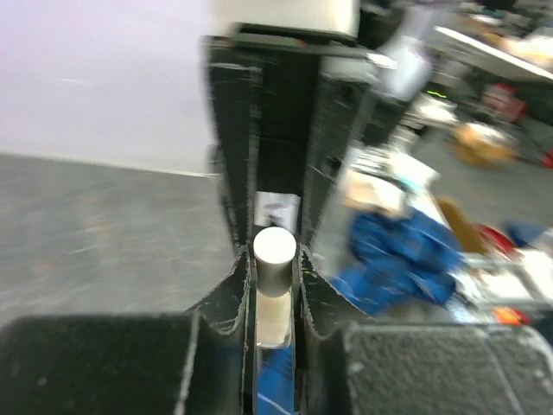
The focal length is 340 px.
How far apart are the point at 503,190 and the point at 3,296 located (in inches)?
133.02

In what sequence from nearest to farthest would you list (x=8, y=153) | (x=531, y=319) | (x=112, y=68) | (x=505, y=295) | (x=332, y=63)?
(x=332, y=63) < (x=112, y=68) < (x=8, y=153) < (x=505, y=295) < (x=531, y=319)

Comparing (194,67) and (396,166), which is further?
(396,166)

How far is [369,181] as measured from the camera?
0.856 metres

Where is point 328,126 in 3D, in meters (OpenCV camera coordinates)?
(0.020, -0.035, 0.144)

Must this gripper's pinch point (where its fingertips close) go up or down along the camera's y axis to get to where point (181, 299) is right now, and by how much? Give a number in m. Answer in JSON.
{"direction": "down", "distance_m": 0.145}

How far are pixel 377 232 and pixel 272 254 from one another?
703mm

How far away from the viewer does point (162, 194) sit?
75.3 centimetres

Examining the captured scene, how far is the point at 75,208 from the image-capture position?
662 millimetres

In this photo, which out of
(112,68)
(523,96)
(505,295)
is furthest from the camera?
(523,96)

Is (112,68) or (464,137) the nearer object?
(112,68)

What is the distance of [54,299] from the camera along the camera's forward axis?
544 millimetres

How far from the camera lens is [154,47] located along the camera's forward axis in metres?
0.635

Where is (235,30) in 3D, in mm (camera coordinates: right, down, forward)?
(-19, -75, 141)

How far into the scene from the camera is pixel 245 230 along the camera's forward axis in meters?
0.162

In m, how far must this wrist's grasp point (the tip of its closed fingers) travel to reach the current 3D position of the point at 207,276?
0.538

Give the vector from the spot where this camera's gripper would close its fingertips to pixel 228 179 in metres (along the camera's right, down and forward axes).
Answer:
(-0.022, -0.032, 0.005)

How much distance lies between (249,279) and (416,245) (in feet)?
2.378

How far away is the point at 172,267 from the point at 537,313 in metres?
0.945

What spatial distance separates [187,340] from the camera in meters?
0.037

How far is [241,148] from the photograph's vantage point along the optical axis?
149 millimetres

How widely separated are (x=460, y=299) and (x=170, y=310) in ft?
2.159

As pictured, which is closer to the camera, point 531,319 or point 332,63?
point 332,63

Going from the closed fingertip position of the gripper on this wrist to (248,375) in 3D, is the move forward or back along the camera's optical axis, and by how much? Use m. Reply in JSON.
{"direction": "back", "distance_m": 0.077}

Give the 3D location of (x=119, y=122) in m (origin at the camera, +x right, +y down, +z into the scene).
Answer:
(-0.354, -0.189, 0.735)

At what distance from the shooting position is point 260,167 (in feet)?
0.633

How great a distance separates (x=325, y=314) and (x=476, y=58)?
1.053 m
